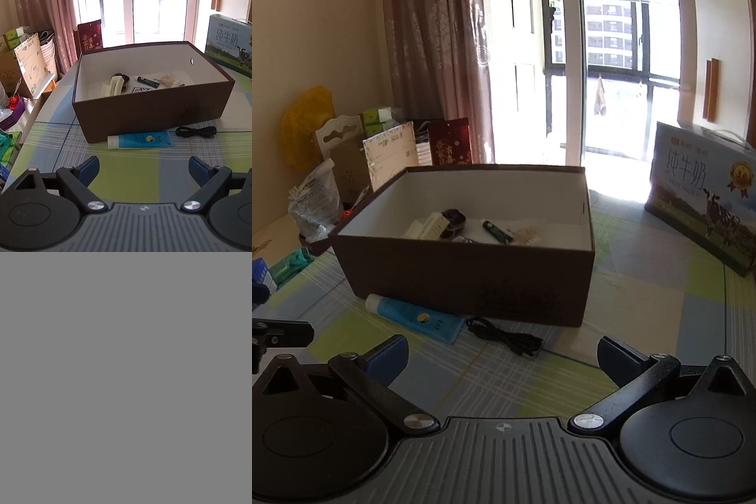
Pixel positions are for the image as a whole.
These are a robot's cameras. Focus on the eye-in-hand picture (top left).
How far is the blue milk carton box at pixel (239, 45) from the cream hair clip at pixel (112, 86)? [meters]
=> 0.508 meters
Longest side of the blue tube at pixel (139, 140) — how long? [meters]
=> 0.142 meters
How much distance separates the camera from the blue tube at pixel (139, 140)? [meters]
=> 0.346 meters
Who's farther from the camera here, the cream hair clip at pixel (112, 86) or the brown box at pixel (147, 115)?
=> the cream hair clip
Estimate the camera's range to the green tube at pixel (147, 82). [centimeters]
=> 50.1 centimeters
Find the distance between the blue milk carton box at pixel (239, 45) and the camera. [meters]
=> 0.521 meters
